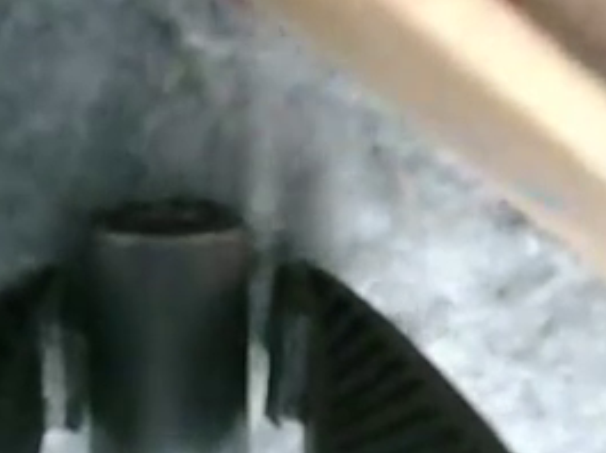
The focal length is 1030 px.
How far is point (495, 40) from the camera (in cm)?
6.3
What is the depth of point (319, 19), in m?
0.087
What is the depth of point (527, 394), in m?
0.121
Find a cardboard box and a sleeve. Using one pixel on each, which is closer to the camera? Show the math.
Cardboard box: at (440, 49), depth: about 6.4 cm
Sleeve: at (165, 390), depth: about 10.1 cm
Compare the depths: 6.4 < 10.1
Closer: cardboard box
